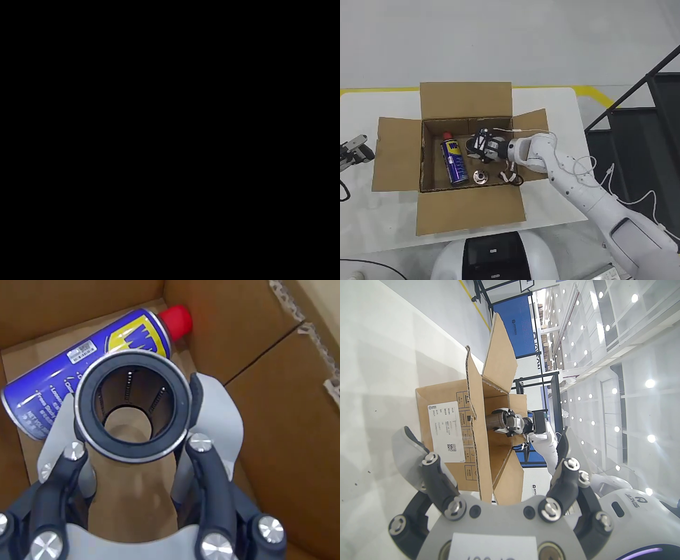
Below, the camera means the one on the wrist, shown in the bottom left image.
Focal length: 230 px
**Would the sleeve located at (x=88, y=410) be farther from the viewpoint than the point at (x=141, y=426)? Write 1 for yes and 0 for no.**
0

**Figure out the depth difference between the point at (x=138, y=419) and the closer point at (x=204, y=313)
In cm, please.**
around 4.9 centimeters

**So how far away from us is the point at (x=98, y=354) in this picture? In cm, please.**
around 18.0 centimeters

